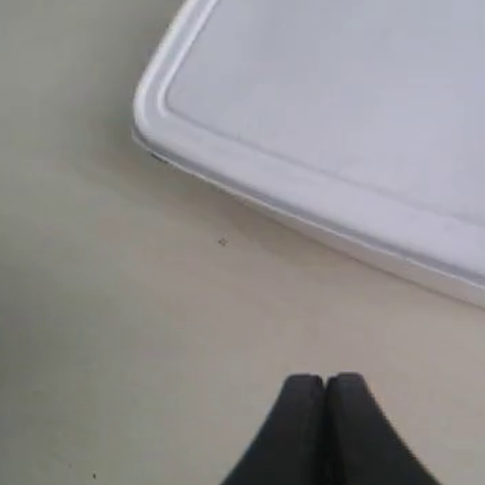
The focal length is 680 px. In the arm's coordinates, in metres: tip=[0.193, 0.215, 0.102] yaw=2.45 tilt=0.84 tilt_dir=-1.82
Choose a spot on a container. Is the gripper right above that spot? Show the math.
Container: at (430, 83)
Going straight down, the gripper lands at: (478, 466)
Error right in the image ≈ -0.008 m
Error up in the image ≈ 0.151 m
Image right, in the arm's axes = (cos(yaw), sin(yaw)) = (cos(2.45), sin(2.45)) = (-0.770, 0.638)
Image up, in the arm's axes = (-sin(yaw), cos(yaw)) = (-0.638, -0.770)
Move = error right × image right + error up × image up = -0.008 × (-0.770, 0.638) + 0.151 × (-0.638, -0.770) = (-0.090, -0.121) m
Goal = tip + move = (0.193, 0.215) + (-0.090, -0.121) = (0.103, 0.094) m
Distance to move = √((-0.090)² + (-0.121)²) = 0.151 m
Lined up (within 0.02 m)? 0.151 ≥ 0.02, so no
